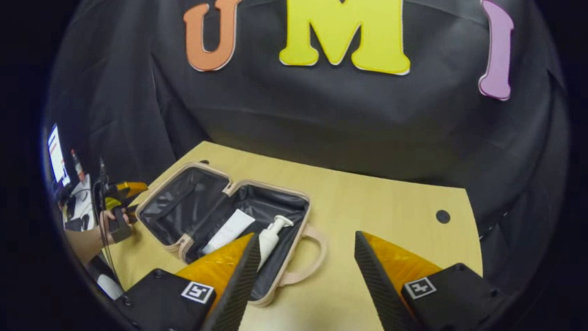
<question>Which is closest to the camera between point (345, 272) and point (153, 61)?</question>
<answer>Point (345, 272).</answer>
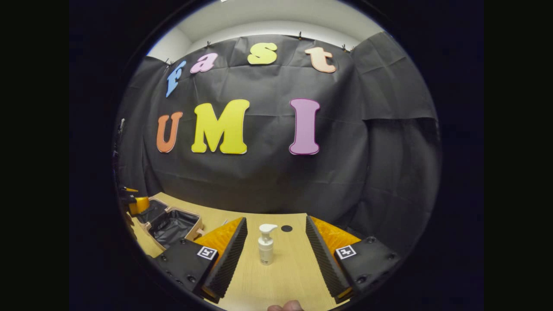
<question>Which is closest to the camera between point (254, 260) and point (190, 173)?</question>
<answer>Point (254, 260).</answer>
